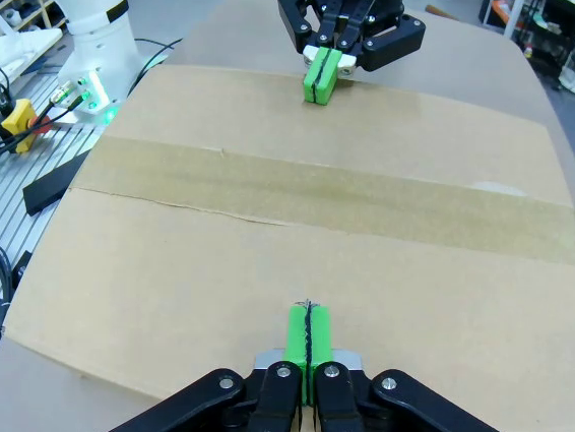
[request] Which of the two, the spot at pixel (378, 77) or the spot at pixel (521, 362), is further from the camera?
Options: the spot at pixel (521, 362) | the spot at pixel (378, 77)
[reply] the spot at pixel (378, 77)
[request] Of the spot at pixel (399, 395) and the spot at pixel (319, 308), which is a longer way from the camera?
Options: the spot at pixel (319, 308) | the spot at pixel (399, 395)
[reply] the spot at pixel (319, 308)
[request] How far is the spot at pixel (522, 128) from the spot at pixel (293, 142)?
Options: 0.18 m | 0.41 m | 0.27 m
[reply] 0.18 m
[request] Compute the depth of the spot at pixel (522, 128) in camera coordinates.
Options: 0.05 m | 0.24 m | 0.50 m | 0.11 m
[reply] 0.24 m
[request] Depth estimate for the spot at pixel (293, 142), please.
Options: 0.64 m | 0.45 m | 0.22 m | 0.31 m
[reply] 0.22 m
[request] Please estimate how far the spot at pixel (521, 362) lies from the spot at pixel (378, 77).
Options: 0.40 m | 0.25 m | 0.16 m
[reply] 0.40 m
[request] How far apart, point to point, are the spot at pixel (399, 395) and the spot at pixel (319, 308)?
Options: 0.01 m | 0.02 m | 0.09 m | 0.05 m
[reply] 0.05 m
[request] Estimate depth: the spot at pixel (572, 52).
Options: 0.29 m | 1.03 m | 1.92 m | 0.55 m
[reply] 1.92 m
